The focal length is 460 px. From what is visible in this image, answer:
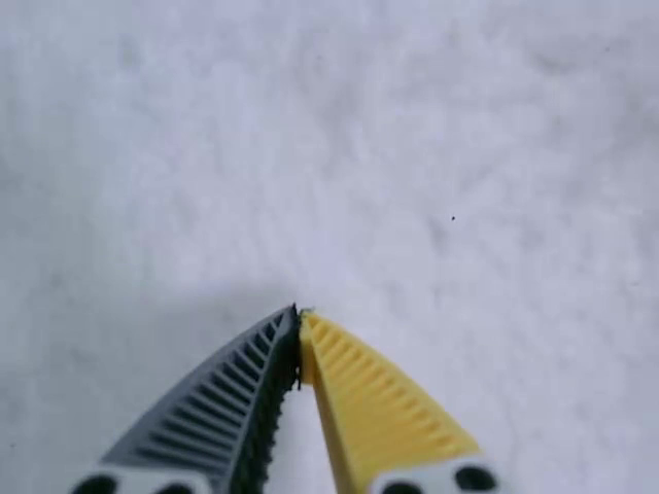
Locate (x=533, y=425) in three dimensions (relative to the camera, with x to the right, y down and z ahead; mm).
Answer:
(59, 51, 135)

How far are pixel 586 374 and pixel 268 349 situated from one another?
0.094 m

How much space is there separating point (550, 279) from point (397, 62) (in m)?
0.083

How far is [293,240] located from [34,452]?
101 millimetres

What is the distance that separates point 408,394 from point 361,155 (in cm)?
7.9

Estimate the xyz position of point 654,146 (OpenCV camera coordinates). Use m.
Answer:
(0.100, -0.031, 0.144)

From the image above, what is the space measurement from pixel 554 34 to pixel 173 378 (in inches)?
6.34

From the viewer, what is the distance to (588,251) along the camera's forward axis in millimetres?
141

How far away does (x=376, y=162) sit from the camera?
0.147 metres

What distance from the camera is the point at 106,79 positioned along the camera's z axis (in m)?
0.154

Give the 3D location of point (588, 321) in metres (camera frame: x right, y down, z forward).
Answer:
(0.076, 0.022, 0.138)

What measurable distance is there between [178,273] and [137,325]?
0.020 m

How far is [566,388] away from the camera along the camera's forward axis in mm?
136

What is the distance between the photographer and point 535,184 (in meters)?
0.144

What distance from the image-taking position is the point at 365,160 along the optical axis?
14.7 centimetres

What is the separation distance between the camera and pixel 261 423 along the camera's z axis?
9.1 centimetres

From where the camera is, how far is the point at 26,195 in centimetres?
15.0

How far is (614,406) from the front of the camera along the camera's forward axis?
13.5 cm
